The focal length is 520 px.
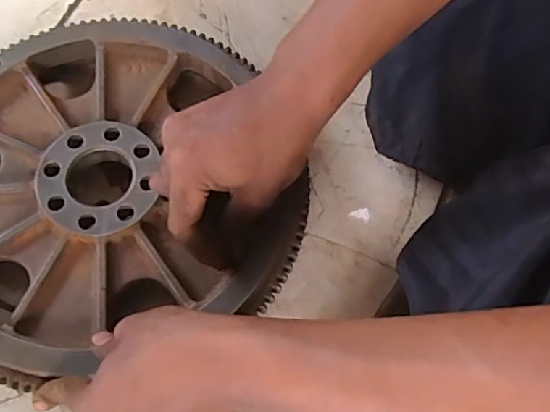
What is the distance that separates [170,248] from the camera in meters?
0.397

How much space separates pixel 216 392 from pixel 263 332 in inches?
1.64

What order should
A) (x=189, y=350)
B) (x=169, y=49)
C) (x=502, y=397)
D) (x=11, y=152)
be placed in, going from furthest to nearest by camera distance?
(x=169, y=49) → (x=11, y=152) → (x=189, y=350) → (x=502, y=397)

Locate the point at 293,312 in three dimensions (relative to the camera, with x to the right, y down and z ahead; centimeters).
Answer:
(1.5, 8.6, 41.6)

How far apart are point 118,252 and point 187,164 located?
0.383 ft

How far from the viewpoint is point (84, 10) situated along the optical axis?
0.529 meters

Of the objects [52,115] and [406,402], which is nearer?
[406,402]

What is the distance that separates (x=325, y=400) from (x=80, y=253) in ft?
0.785

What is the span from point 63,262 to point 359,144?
273 millimetres

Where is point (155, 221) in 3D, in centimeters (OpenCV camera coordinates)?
(-9.4, 1.3, 40.5)

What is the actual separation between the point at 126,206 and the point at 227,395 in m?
0.195

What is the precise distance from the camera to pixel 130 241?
397 mm

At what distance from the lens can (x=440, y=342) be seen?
0.725 feet

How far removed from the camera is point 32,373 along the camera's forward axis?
342 mm

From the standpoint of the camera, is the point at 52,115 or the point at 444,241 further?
the point at 52,115

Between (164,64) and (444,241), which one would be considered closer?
(444,241)

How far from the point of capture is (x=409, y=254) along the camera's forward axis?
371 millimetres

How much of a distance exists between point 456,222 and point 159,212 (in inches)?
8.65

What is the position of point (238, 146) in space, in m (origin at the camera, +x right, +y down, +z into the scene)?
(-0.023, -0.036, 0.321)

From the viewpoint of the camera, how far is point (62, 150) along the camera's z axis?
0.413 metres

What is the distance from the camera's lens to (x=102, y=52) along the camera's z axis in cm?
45.4

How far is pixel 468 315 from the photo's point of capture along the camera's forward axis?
0.234m

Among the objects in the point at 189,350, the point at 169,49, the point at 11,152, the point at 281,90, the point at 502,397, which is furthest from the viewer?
the point at 169,49
